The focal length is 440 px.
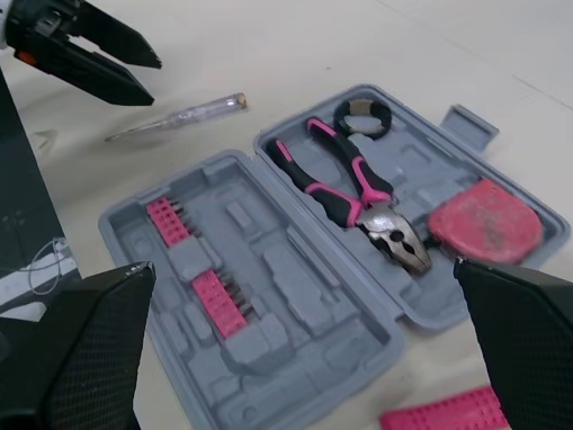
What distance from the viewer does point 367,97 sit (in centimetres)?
37.0

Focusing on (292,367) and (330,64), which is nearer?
(292,367)

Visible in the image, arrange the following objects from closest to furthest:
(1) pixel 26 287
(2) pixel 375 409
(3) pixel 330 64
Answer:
(2) pixel 375 409 → (3) pixel 330 64 → (1) pixel 26 287

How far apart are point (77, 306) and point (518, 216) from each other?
0.272 m

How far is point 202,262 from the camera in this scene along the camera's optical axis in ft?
0.900

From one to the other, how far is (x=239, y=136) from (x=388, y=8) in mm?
246

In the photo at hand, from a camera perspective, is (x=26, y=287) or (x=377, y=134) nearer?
(x=377, y=134)

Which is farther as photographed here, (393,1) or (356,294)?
(393,1)

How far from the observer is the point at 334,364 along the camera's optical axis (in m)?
0.240

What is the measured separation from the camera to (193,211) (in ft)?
1.043

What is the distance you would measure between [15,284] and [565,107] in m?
1.288

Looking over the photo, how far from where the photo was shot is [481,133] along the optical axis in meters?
0.315

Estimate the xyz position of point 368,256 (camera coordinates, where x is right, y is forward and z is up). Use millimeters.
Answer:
(50, 273, -25)

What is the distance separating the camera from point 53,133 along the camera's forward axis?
0.403 metres

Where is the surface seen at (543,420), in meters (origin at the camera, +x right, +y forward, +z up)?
(0.042, 0.072, -0.034)

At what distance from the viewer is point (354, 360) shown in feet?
0.788

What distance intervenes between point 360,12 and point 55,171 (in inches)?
13.93

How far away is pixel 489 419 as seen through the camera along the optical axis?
21.1cm

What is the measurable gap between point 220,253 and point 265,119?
0.148 metres

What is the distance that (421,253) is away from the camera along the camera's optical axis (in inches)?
10.62

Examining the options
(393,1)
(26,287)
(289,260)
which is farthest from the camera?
(26,287)

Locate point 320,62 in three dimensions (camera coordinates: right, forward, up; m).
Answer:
(0.032, 0.434, 0.147)
